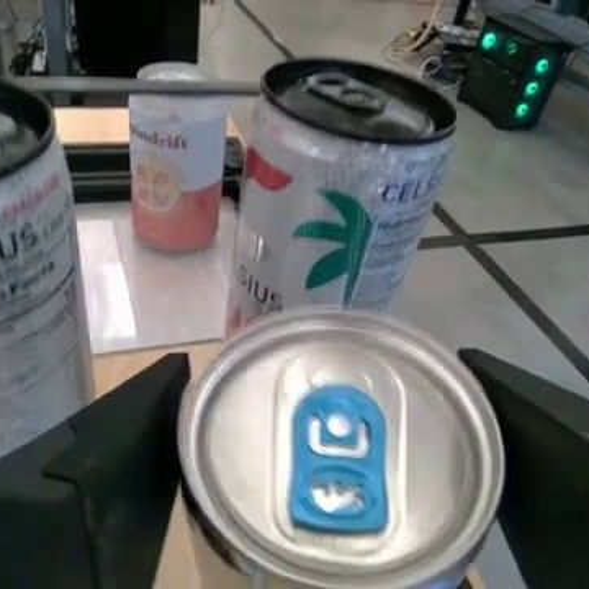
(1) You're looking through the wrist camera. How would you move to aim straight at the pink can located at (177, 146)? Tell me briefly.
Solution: Adjust 0.072 meters to the left and 0.024 meters up.
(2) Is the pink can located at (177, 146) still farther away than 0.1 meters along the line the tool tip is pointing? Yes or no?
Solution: Yes.
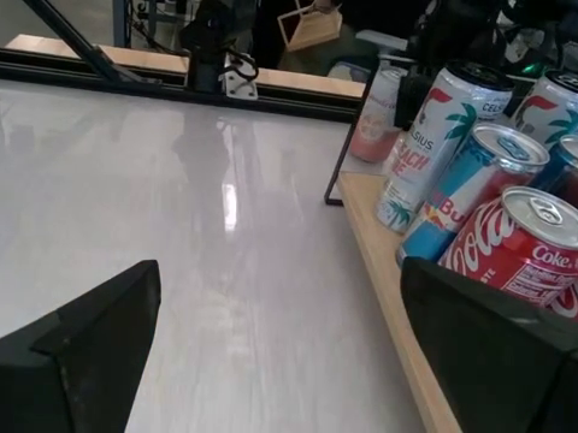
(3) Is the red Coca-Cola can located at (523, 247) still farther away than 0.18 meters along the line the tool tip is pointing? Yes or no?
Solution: No.
